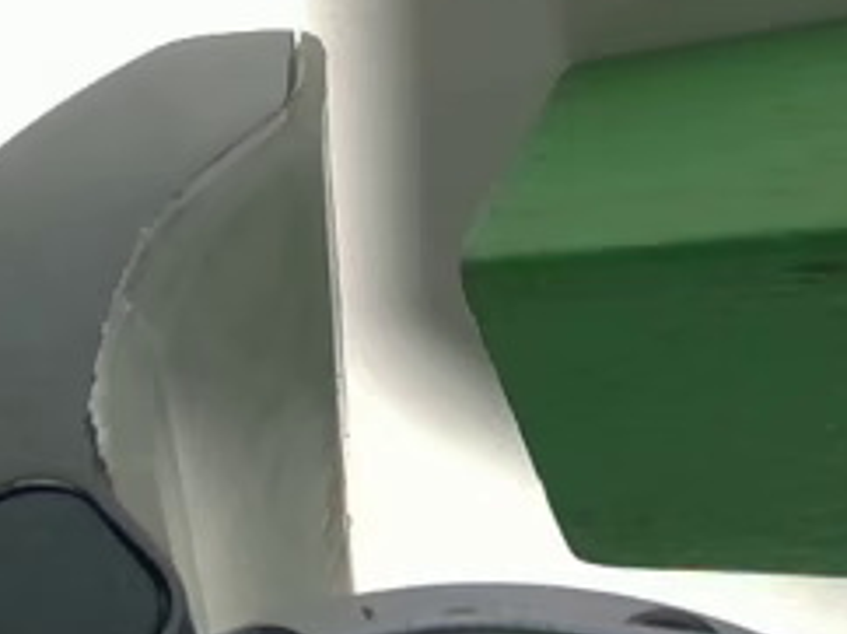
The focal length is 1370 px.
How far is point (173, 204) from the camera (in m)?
0.09
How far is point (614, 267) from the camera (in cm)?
12.2
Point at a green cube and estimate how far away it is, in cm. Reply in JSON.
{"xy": [743, 295], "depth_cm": 11.7}
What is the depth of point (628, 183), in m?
0.13
